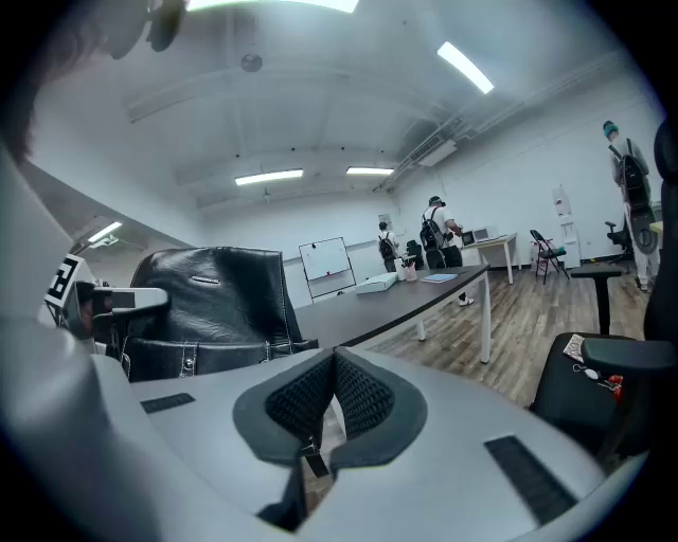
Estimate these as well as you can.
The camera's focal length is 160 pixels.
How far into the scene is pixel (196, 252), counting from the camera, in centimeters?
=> around 22.4 centimeters
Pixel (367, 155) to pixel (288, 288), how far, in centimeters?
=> around 384.8 centimeters
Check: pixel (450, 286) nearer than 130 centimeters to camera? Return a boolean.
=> true
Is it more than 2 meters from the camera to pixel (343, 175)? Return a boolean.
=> true
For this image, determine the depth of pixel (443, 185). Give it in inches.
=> around 134.7 inches
